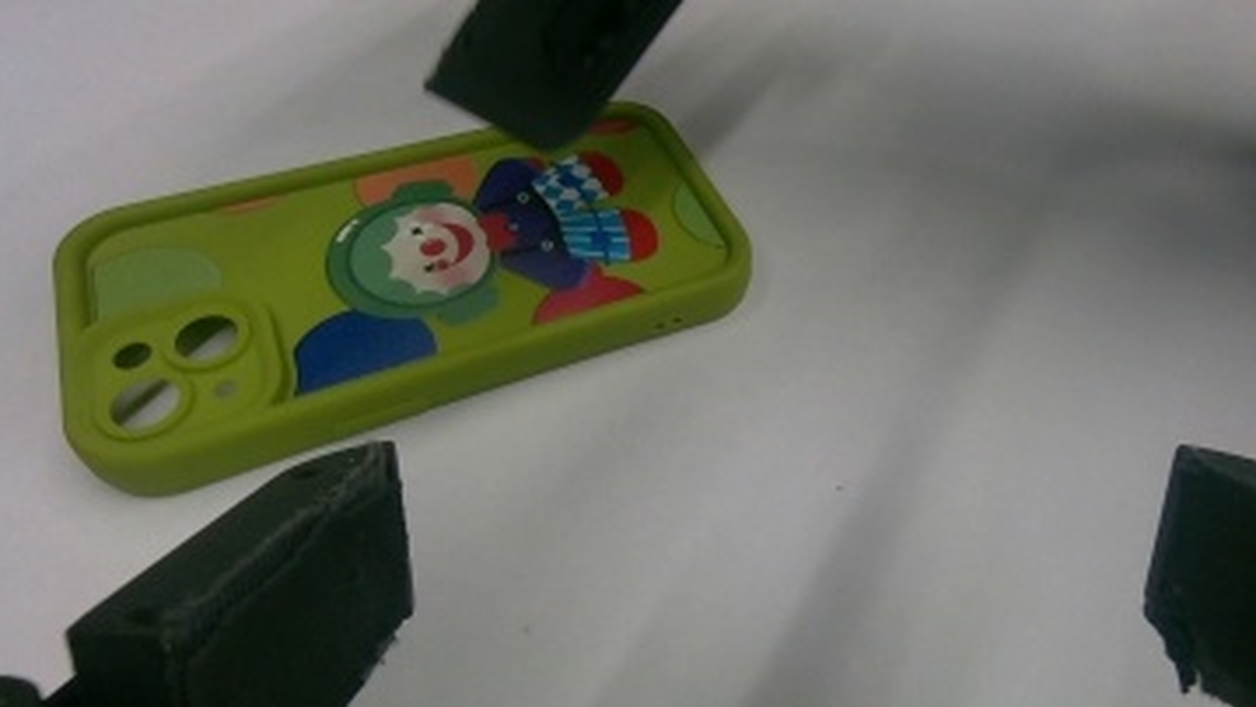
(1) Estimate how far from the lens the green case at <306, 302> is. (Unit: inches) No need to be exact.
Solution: I'd say 7 inches.
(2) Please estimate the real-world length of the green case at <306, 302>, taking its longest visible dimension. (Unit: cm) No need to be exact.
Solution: I make the green case at <306, 302> about 15 centimeters.
